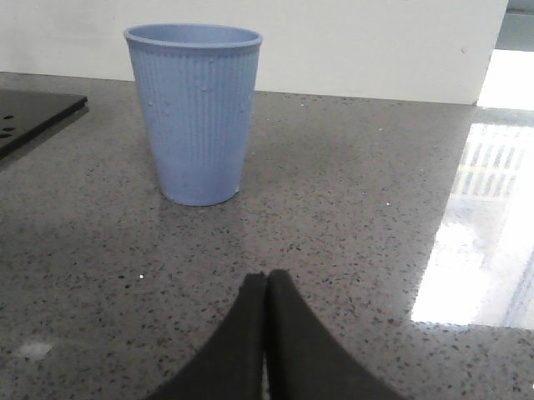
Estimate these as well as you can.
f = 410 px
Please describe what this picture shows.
The picture shows a light blue ribbed cup on a speckled grey countertop in front of a pale wall, with a dark gripper in the foreground and bright light reflected on the right.
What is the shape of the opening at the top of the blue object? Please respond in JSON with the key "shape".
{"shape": "round"}
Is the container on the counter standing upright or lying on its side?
The container is standing upright.
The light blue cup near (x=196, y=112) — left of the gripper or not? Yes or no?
yes
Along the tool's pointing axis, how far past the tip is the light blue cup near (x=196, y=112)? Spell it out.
fourteen centimetres
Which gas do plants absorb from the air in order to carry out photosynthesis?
Plants absorb carbon dioxide from the air for photosynthesis.
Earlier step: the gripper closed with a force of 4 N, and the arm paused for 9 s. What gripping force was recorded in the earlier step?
The recorded gripping force was 4 N.
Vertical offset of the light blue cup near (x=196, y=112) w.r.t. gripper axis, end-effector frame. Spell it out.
up three centimetres
